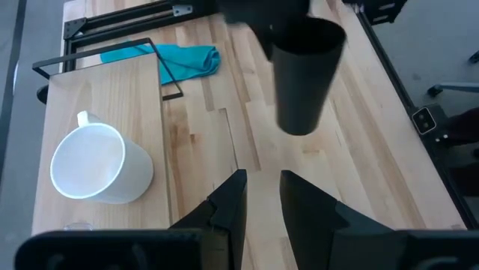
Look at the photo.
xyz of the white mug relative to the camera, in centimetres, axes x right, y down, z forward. (-18.0, 3.6, 31.1)
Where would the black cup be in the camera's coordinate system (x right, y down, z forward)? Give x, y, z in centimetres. (7.5, -10.9, 26.4)
